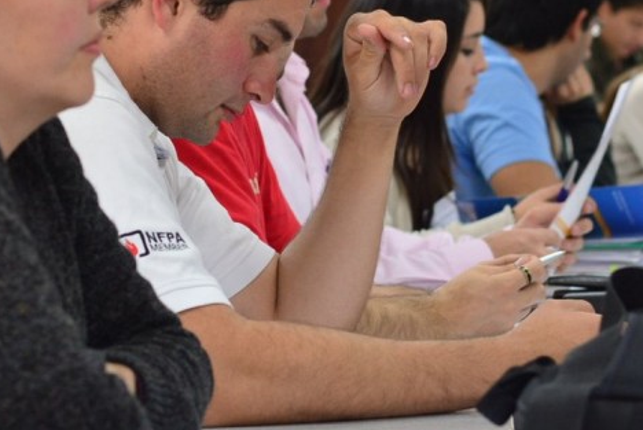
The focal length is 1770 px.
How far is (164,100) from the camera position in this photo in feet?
7.29

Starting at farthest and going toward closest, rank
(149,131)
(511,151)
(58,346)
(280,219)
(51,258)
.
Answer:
(511,151) > (280,219) > (149,131) > (51,258) > (58,346)

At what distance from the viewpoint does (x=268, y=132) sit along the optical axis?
126 inches

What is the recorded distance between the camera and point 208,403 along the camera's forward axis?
1748 mm

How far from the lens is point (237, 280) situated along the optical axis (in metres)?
2.41

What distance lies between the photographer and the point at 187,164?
2534 mm

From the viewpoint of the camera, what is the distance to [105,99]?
2099mm

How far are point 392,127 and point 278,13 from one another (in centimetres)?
33

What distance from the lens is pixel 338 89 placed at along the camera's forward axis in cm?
386

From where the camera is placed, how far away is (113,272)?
173 centimetres

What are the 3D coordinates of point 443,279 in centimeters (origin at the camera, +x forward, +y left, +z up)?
(297, -20, -11)

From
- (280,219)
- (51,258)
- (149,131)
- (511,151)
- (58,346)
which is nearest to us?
(58,346)

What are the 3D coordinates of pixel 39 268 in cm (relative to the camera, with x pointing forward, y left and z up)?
(140, 22, -4)

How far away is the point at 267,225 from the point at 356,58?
477 mm

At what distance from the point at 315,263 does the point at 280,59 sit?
310 mm

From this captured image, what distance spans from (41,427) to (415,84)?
1215 millimetres

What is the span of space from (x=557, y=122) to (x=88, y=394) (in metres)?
3.61

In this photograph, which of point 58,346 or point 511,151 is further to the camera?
point 511,151

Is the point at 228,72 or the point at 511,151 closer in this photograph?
the point at 228,72

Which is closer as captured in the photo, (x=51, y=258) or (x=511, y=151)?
(x=51, y=258)

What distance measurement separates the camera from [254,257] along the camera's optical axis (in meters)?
2.42

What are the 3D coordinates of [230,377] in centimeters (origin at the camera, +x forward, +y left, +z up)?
(191, 10, -17)

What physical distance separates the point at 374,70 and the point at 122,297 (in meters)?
0.88
